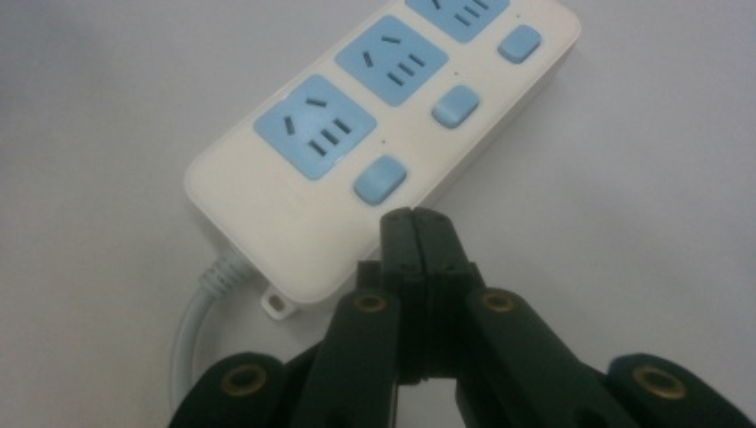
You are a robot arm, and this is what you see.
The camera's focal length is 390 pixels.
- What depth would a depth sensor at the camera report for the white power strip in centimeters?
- 14.6cm
